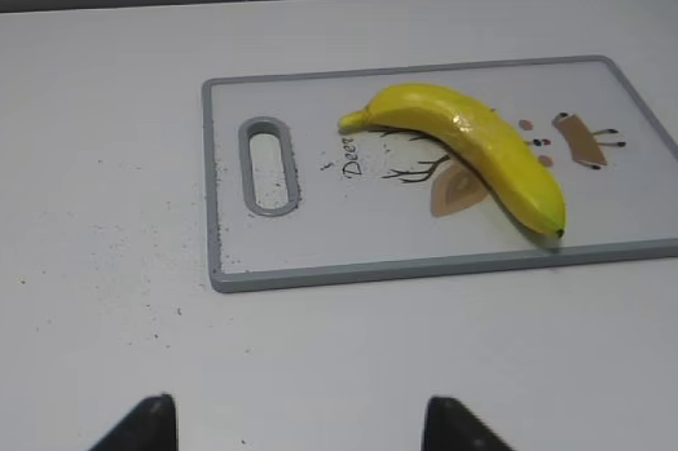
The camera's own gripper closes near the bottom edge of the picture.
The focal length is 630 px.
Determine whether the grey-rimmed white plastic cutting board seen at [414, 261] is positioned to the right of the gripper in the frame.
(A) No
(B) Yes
B
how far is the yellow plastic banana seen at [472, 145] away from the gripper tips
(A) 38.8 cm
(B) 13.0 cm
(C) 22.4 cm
A
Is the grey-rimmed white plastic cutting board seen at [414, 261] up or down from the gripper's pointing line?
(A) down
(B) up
A
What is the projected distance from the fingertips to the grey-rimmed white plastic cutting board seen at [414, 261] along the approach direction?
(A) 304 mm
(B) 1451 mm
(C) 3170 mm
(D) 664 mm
A
